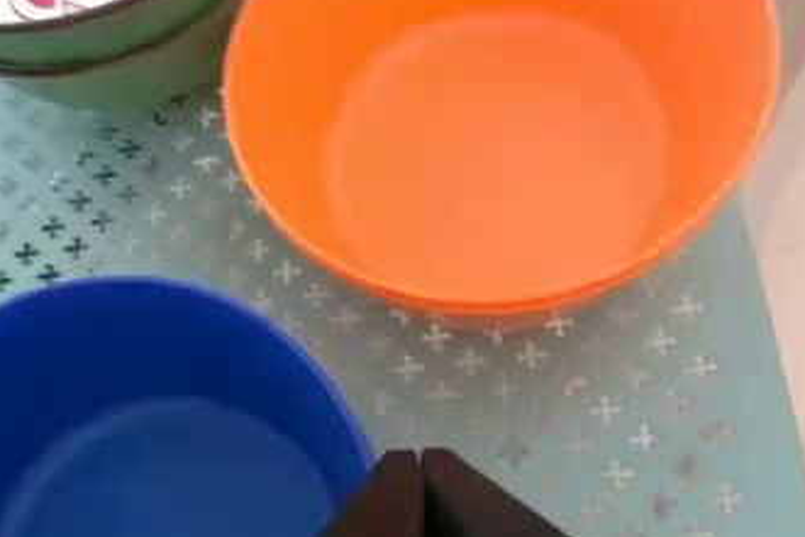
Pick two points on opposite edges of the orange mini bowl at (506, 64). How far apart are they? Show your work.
Real size ≈ 12.1 cm
Edges: (228, 112), (767, 112)
Size in the image = 767 - 228 = 539 px
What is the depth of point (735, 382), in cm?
19.6
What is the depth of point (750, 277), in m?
0.20
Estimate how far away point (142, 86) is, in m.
0.23
